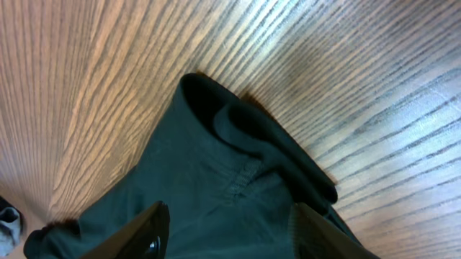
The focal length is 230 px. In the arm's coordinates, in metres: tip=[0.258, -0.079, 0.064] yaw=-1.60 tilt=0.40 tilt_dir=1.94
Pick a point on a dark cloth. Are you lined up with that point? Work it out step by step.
Dark cloth: pixel (225, 167)
Spot straight below the gripper: (269, 126)
Offset right in the image ≈ -0.028 m
Offset up in the image ≈ -0.039 m
Image right, in the arm's axes = (cos(yaw), sin(yaw)) = (cos(-1.60), sin(-1.60)) = (-0.029, -1.000)
Image up, in the arm's axes = (-sin(yaw), cos(yaw)) = (1.000, -0.029)
Move = offset right * image right + offset up * image up = -0.028 * (-0.029, -1.000) + (-0.039) * (1.000, -0.029) = (-0.038, 0.029) m
New position = tip + move = (0.258, -0.079) + (-0.038, 0.029) = (0.220, -0.050) m
Length of the move = sqrt((-0.038)^2 + 0.029^2) = 0.048 m
Lined up (within 0.02 m)? 0.048 >= 0.02, so no
